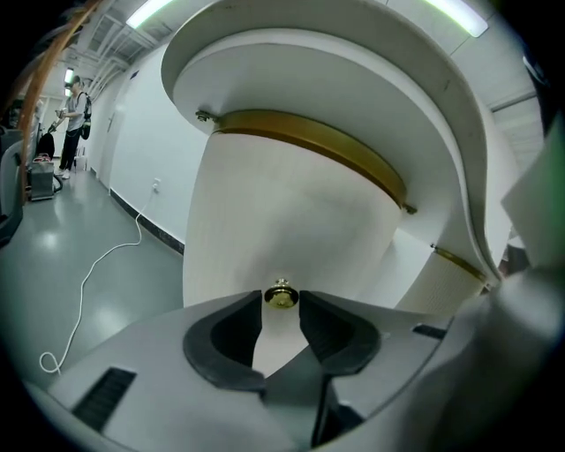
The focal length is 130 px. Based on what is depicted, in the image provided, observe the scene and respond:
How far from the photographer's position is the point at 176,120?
0.584m

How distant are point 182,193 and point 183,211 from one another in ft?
0.399

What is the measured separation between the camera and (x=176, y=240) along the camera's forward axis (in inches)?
33.73

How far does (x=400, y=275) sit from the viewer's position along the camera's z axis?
0.414 meters

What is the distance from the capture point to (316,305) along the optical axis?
0.080m

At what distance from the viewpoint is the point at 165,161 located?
70.7cm

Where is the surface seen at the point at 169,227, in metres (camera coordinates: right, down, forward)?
(-0.868, 0.013, 0.847)

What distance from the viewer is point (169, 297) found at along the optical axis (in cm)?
56.3

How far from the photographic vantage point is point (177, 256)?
83.9cm

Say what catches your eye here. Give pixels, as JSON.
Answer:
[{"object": "brass knob", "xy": [281, 295]}, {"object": "brass band", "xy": [309, 137]}, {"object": "white wall", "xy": [151, 132]}]

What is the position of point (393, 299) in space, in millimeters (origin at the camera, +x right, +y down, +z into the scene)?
(487, 328, 443)

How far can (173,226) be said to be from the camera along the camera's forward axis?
0.839m
